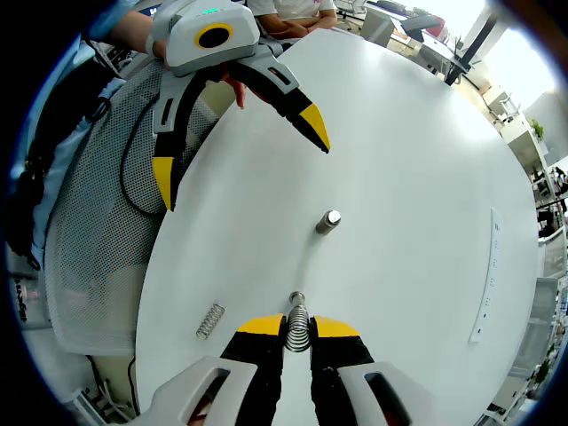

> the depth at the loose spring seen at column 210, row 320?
It's about 0.186 m away.
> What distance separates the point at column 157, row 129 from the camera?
It's 0.113 m away.
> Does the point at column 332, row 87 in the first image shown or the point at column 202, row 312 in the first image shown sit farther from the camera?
The more distant is the point at column 332, row 87 in the first image shown.
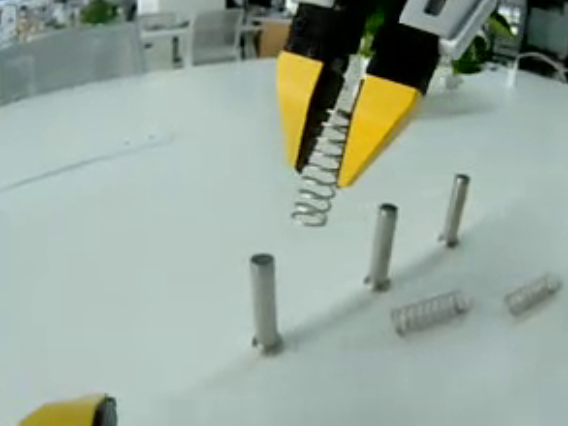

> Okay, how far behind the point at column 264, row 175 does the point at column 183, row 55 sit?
It's 2.501 m farther away.
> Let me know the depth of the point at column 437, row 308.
The point at column 437, row 308 sits about 0.225 m away.
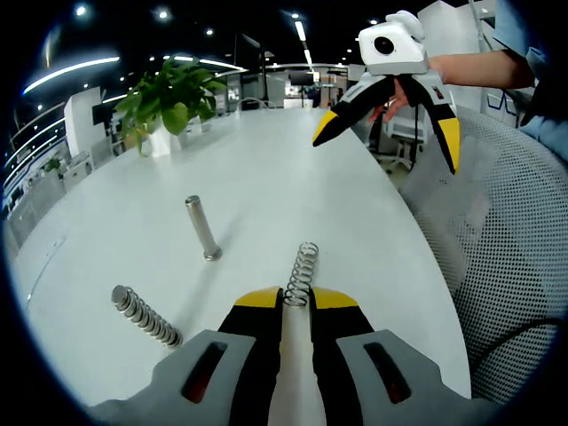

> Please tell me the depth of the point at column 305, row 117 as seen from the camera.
It's 0.859 m away.
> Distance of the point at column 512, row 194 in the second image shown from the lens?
About 0.389 m from the camera.
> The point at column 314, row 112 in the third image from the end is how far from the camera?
The depth is 0.146 m.
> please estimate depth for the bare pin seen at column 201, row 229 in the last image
Somewhere near 0.131 m.
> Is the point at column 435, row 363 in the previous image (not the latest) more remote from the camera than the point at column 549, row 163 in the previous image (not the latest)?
nope
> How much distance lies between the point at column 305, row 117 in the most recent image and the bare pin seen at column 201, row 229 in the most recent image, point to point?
I'd say 0.873 m.
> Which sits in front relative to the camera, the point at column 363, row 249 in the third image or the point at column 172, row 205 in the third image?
Closer: the point at column 363, row 249 in the third image
